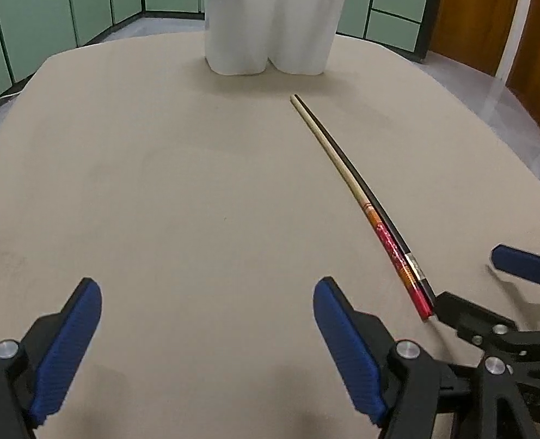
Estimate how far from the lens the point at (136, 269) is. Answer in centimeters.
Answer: 16.7 centimeters.
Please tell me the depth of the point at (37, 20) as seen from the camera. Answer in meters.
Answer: 1.112 meters.
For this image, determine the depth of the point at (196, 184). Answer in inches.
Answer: 8.5 inches.
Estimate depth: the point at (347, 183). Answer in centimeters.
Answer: 23.6 centimeters.
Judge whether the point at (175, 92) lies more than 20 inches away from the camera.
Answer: No.
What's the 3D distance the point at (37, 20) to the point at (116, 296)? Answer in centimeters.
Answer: 172.0 centimeters.
